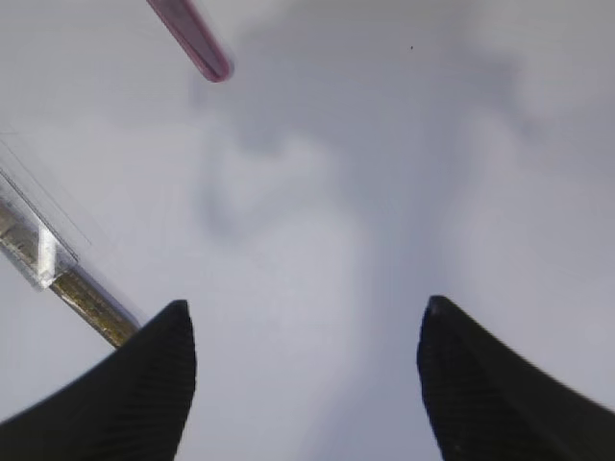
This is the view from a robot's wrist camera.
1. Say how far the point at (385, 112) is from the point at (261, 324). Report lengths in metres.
They're about 0.136 metres apart.
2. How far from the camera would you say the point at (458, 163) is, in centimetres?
The point at (458, 163) sits about 25.2 centimetres away.
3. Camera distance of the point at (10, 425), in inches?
That's 2.7 inches.
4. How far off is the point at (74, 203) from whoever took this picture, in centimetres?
That's 26.1 centimetres.
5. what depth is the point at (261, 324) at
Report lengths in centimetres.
Depth: 27.0 centimetres.
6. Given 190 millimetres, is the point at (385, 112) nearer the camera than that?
no
